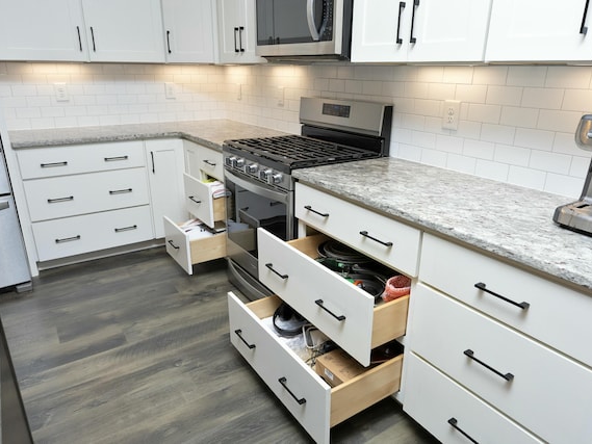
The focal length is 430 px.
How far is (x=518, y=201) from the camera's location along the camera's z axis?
1.48 meters

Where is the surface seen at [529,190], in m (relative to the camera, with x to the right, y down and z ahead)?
(0.88, -0.12, 1.62)

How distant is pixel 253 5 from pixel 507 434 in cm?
247

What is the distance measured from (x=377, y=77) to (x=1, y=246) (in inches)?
90.4

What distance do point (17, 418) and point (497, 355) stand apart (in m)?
1.26

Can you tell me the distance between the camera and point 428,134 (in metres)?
2.01

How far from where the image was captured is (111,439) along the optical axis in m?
1.56

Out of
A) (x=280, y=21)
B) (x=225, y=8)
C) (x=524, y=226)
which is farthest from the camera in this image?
(x=225, y=8)

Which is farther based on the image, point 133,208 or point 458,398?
point 133,208

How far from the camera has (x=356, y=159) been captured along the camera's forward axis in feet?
6.80

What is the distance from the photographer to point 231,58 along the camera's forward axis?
292cm

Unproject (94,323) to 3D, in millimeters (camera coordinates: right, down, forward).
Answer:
(-1048, 529, 2249)

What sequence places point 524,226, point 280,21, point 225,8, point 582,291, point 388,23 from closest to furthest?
point 582,291, point 524,226, point 388,23, point 280,21, point 225,8

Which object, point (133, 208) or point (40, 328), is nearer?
point (40, 328)

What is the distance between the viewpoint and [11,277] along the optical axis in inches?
99.5

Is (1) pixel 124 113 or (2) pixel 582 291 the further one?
(1) pixel 124 113

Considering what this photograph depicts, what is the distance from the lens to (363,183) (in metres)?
1.67

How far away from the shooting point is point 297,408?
1489 millimetres

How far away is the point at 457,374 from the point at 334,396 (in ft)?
1.26

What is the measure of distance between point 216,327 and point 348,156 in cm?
109

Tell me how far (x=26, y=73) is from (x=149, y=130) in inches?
33.5

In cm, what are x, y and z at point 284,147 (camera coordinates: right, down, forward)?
(-6, -40, 228)

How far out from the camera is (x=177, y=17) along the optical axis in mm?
2984
